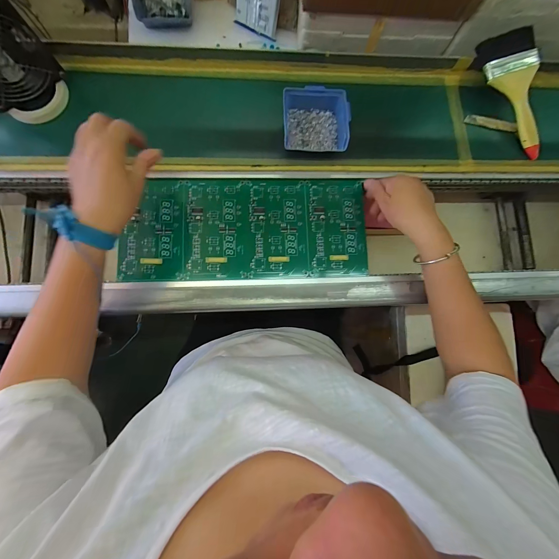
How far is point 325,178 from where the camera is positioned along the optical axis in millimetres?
466

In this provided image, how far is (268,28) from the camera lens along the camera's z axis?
20.45 inches

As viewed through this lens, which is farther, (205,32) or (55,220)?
(205,32)

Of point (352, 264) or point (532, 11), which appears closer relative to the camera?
point (352, 264)

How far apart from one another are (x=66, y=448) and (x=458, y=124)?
736 millimetres

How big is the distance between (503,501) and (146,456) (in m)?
0.280

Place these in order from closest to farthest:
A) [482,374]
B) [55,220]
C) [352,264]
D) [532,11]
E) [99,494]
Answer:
[99,494]
[55,220]
[482,374]
[352,264]
[532,11]

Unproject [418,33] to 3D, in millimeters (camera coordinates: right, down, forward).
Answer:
(275, -487, 522)

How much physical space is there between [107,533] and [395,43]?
0.820m

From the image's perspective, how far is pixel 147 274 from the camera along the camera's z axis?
419mm

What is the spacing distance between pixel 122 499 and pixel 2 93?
574 millimetres

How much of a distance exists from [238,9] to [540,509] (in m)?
0.808

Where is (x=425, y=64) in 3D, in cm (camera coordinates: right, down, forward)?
(27.8, -41.0, 50.3)

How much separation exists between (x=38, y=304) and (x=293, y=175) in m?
0.397

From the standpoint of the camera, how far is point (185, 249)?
428 mm

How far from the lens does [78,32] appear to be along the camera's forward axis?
66.2 centimetres

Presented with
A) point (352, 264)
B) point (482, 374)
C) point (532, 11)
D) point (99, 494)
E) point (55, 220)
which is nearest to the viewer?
point (99, 494)

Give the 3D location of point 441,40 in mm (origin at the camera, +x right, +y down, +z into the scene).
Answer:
(331, -487, 539)

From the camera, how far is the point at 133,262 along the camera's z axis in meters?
0.418

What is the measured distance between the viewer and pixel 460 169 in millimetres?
482

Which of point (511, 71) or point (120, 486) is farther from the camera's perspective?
point (511, 71)

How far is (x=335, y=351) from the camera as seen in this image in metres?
0.566

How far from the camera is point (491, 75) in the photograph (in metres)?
0.482
